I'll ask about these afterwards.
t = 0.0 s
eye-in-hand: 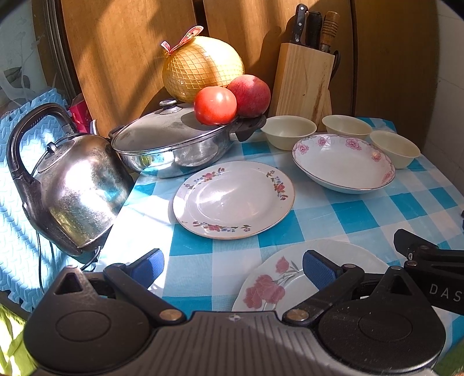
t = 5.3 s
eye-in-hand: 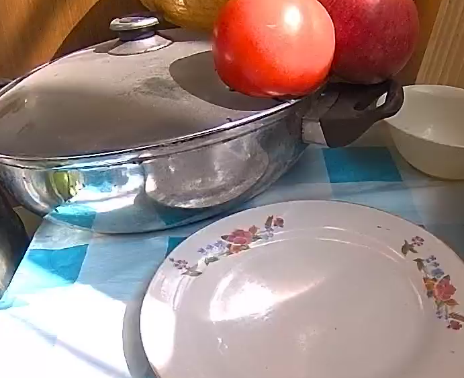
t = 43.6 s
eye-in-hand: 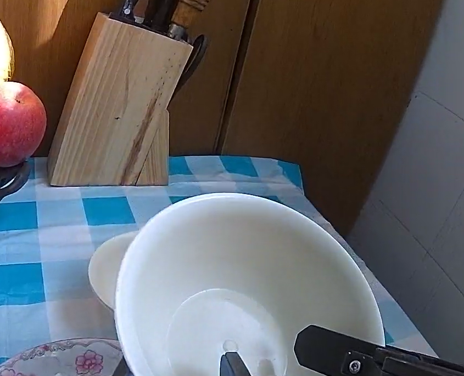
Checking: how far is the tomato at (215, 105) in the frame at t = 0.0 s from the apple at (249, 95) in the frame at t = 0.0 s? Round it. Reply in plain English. 3 in or so.
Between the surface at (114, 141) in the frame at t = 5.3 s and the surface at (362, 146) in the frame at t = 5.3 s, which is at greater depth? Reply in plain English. The more distant is the surface at (362, 146) in the frame at t = 5.3 s.
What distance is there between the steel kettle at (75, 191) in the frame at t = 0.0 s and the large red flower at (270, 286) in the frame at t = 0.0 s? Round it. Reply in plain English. That's roughly 13 in.
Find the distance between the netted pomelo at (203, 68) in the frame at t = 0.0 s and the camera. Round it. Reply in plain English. Roughly 12 in.
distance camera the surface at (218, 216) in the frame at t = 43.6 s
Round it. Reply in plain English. Approximately 7 in.
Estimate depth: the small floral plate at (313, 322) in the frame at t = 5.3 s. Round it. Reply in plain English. It's about 10 in away.
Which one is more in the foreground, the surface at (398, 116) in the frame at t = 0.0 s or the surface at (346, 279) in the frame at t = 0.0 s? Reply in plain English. The surface at (346, 279) in the frame at t = 0.0 s is in front.
